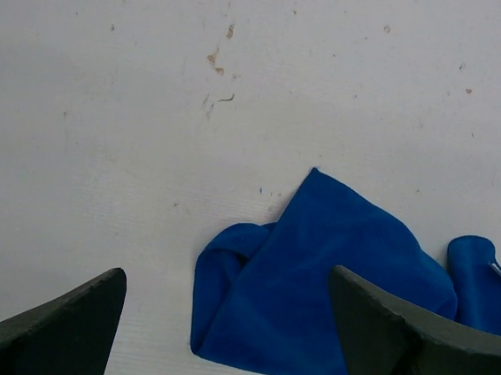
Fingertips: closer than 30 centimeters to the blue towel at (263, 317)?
Yep.
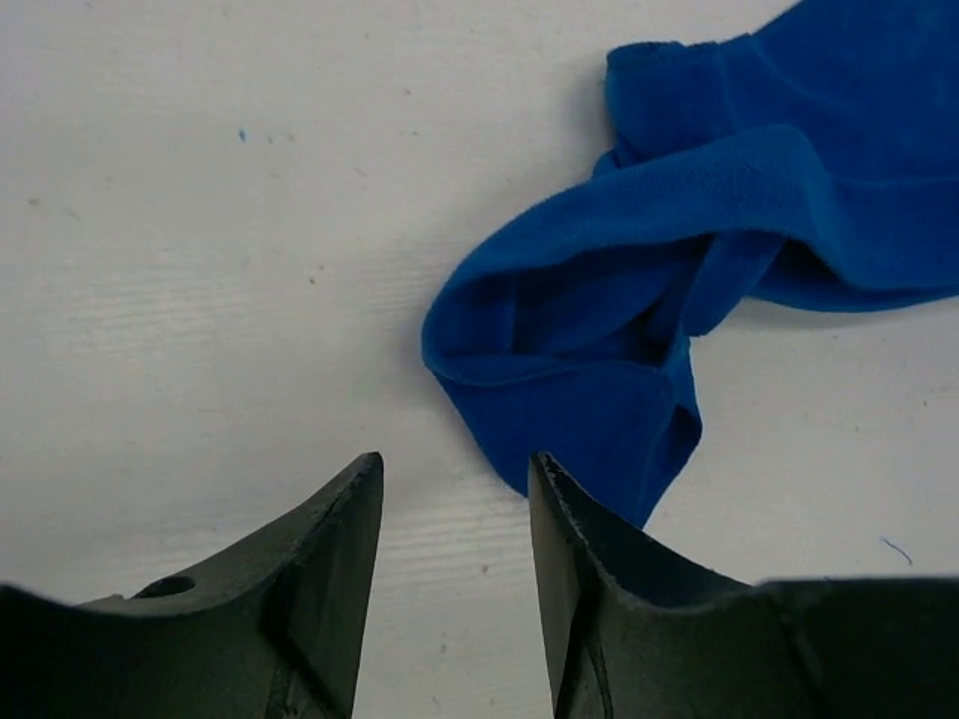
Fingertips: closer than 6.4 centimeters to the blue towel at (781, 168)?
Nope.
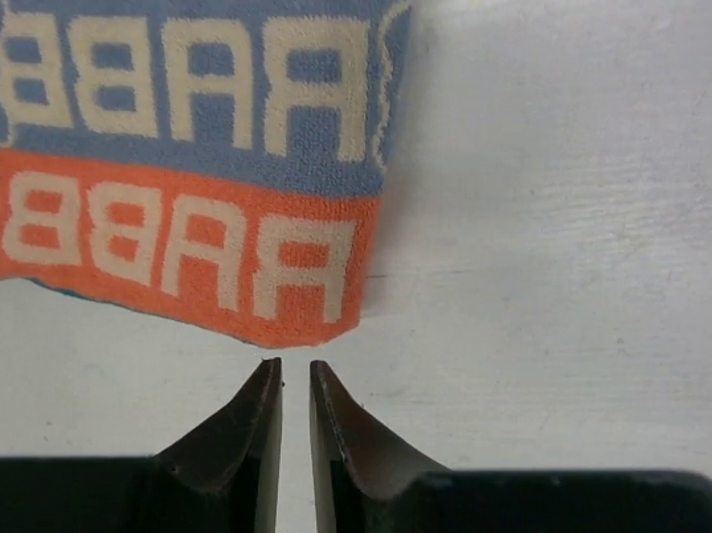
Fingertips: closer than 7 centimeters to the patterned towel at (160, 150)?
Nope.
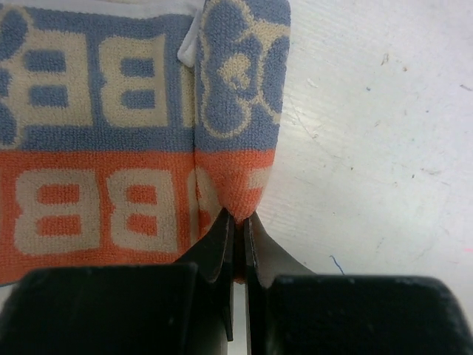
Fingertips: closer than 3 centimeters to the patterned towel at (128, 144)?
Nope.
